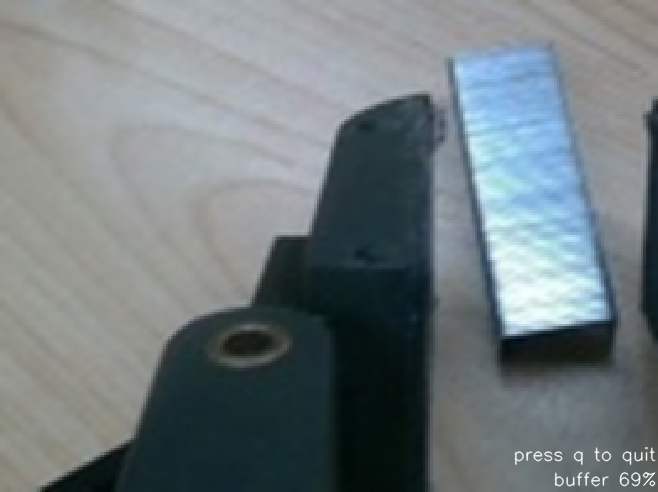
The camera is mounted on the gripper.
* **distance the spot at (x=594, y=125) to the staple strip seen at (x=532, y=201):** 2.9 cm
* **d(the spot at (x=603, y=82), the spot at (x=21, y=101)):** 7.6 cm
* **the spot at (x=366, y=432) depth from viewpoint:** 7.4 cm
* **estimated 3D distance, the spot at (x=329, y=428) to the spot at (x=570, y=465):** 5.1 cm
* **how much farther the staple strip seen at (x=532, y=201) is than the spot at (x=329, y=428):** 3.6 cm
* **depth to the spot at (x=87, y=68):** 14.1 cm
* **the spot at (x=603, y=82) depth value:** 12.5 cm
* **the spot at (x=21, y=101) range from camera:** 14.0 cm
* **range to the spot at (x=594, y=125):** 12.2 cm
